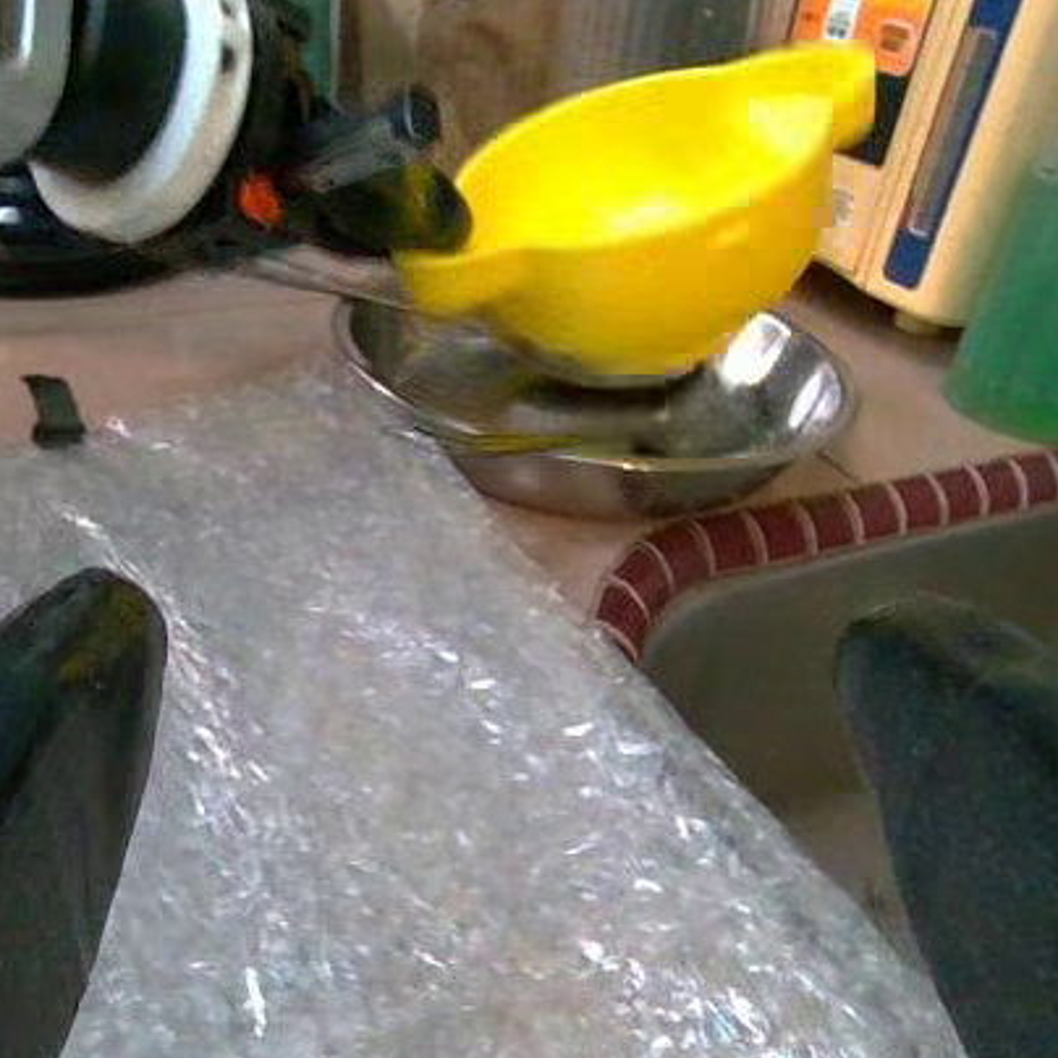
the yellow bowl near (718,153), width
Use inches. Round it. 5
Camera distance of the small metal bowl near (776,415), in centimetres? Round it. 33
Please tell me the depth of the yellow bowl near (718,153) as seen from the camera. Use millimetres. 307
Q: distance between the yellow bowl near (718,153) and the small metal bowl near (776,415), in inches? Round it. 3
